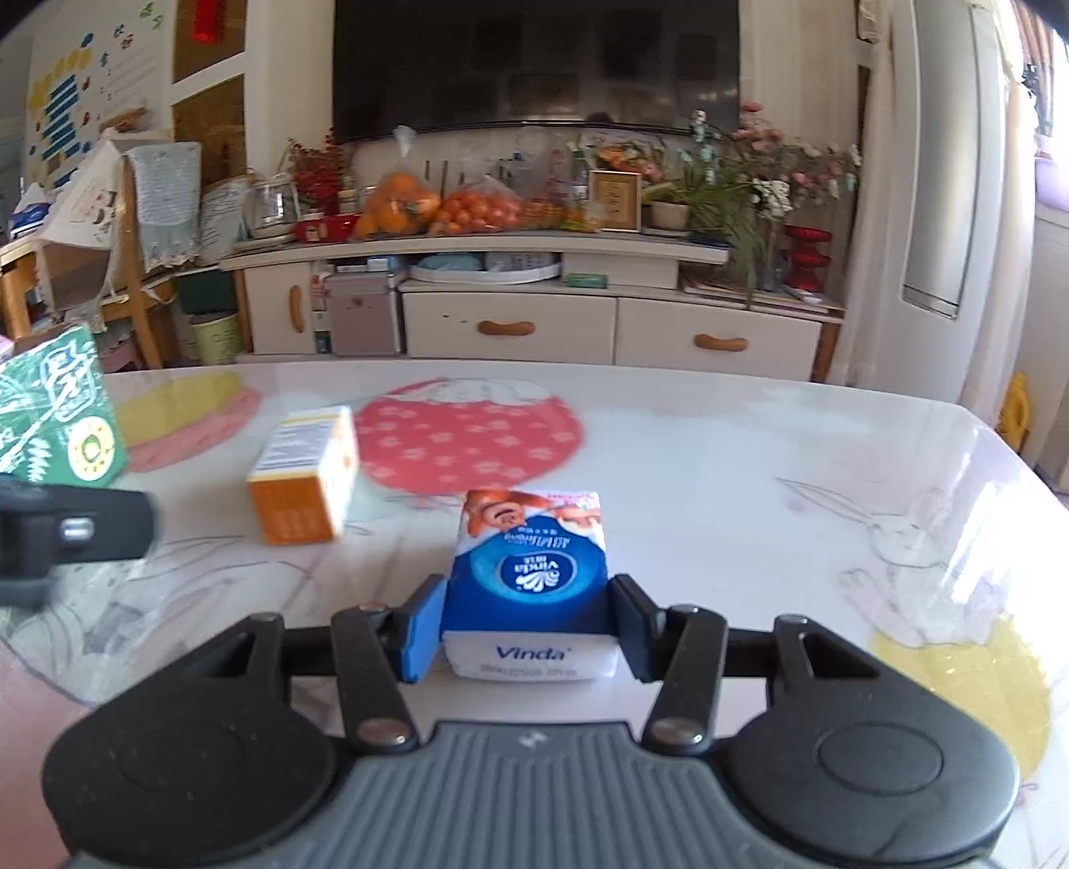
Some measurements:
The tissue pack near x=528, y=613 width? Use cm.
=> 4.0 centimetres
What's the z-distance of the tissue pack near x=528, y=613 from the camera? Use cm.
=> 11.8 centimetres
